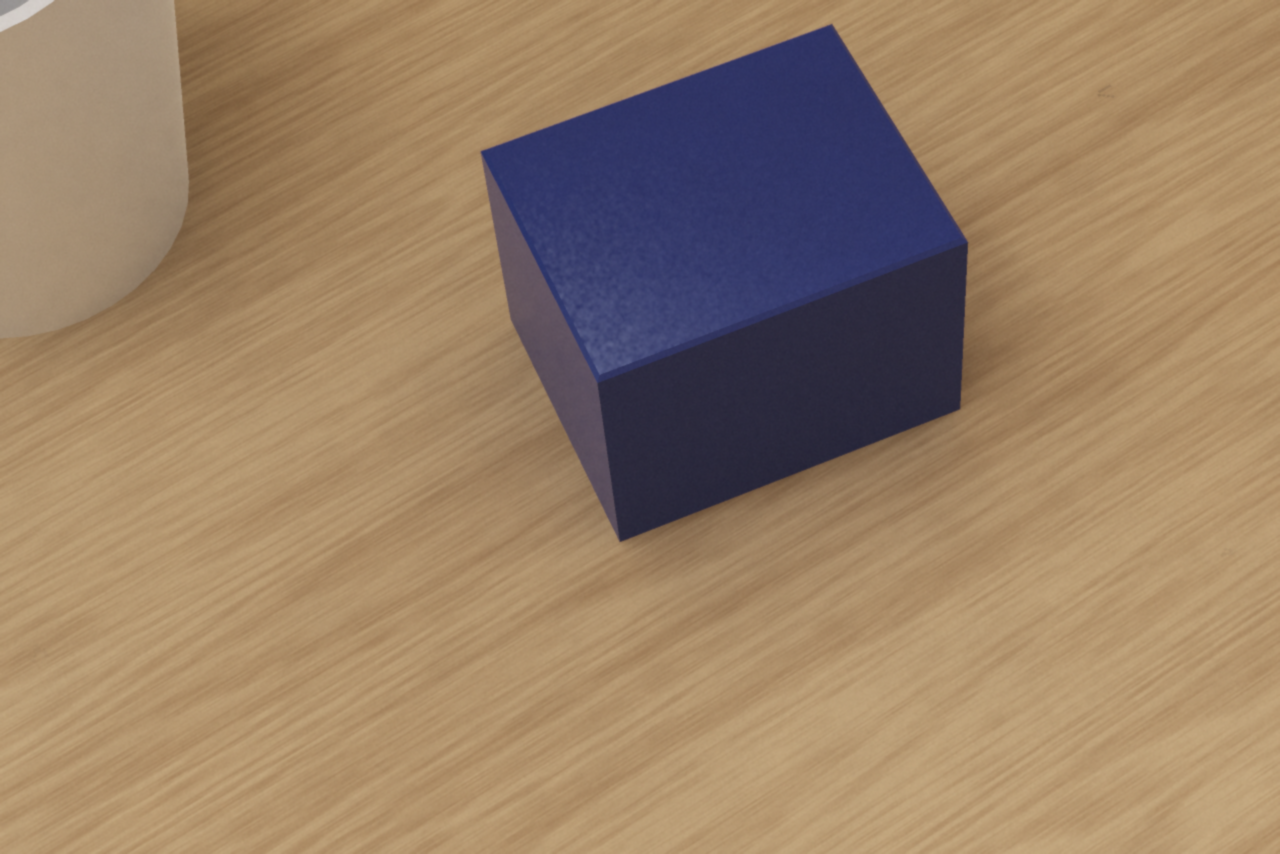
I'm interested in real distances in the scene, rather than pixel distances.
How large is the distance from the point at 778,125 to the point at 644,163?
0.078 ft

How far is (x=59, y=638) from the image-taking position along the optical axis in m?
0.489

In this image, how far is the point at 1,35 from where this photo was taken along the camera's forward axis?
1.464ft

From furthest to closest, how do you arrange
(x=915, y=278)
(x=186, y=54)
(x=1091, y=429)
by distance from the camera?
(x=186, y=54), (x=1091, y=429), (x=915, y=278)

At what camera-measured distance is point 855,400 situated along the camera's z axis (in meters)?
0.485

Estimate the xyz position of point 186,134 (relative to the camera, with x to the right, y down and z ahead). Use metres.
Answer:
(-0.089, -0.058, 0.551)

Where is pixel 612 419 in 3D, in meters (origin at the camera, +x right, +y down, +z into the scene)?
(-0.005, -0.001, 0.460)

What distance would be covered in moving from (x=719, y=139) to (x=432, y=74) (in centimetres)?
9.9

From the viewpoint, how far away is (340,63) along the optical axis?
22.00 inches

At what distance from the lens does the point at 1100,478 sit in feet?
1.615

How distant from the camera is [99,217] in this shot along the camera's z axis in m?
0.504

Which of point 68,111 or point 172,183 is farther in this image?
point 172,183

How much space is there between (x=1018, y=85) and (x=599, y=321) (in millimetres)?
128

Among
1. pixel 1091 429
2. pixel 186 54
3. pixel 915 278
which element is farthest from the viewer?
pixel 186 54

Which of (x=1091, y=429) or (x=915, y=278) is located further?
(x=1091, y=429)

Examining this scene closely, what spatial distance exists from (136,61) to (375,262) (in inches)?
2.68

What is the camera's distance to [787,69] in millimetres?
483

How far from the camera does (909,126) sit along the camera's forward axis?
1.771 feet

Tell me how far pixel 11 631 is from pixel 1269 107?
10.01 inches

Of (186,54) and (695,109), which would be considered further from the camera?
(186,54)

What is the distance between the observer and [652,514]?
48.8 centimetres

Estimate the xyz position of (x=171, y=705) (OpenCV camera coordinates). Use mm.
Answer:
(-80, 48, 480)

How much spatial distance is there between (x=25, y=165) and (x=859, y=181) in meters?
0.142
